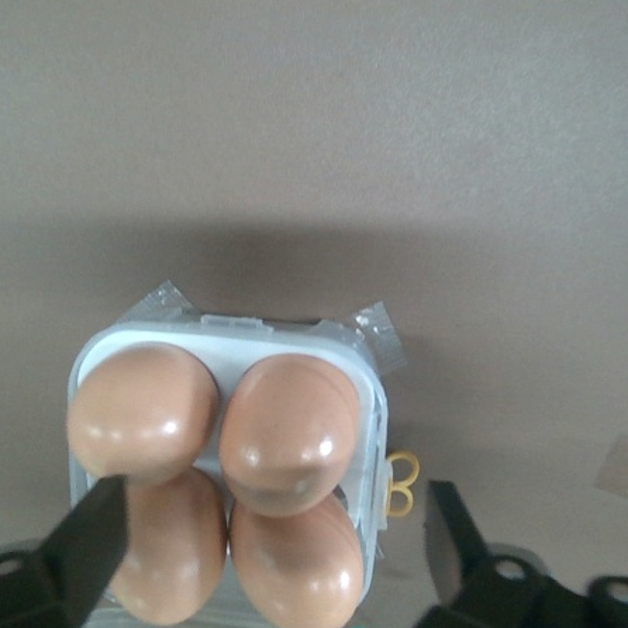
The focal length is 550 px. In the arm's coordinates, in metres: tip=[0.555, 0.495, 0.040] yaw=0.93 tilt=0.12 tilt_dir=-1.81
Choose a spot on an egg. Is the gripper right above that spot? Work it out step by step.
Egg: at (289, 430)
Spot straight below the gripper: (281, 496)
Gap right in the picture: about 0.004 m
Gap up in the picture: about 0.025 m
Picture right, in the arm's axes = (cos(yaw), sin(yaw)) = (cos(0.93), sin(0.93)) = (0.598, 0.802)
Picture up, in the arm's axes = (-sin(yaw), cos(yaw)) = (-0.802, 0.598)
Move = gap right * picture right + gap up * picture up = 0.004 * (0.598, 0.802) + 0.025 * (-0.802, 0.598) = (-0.018, 0.018) m
New position = tip + move = (0.555, 0.495) + (-0.018, 0.018) = (0.537, 0.513) m
Length of the move = sqrt((-0.018)^2 + 0.018^2) = 0.025 m
Lined up (within 0.02 m)? 0.025 >= 0.02, so no
